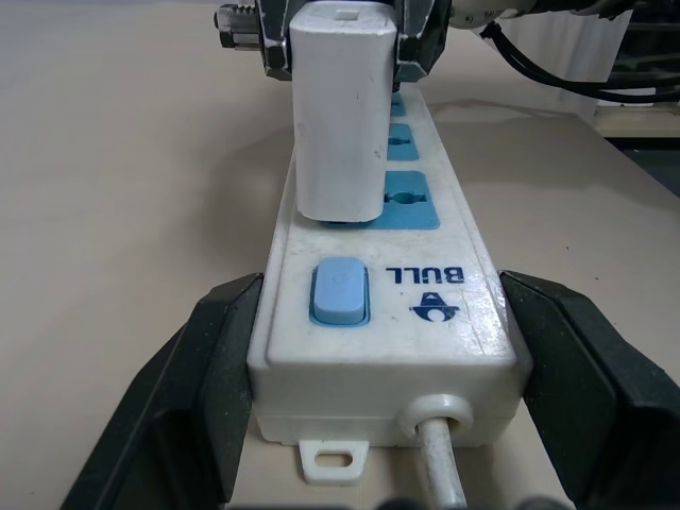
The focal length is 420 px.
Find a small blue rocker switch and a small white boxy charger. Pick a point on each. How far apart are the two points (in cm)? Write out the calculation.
Small blue rocker switch: pixel (340, 291), depth ≈ 9.0 cm
Small white boxy charger: pixel (340, 118), depth ≈ 8.9 cm
Difference in the image plane ≈ 3.7 cm
Depth difference = 9.0 − 8.9 = 0.1 cm
Total distance = √(difference in the image plane² + depth difference²) = √(3.7² + 0.1²) = 3.7 cm
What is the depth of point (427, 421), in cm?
8.8
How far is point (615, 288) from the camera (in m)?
0.140
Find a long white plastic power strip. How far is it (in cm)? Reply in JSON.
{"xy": [389, 308], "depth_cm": 9.1}
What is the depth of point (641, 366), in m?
0.064
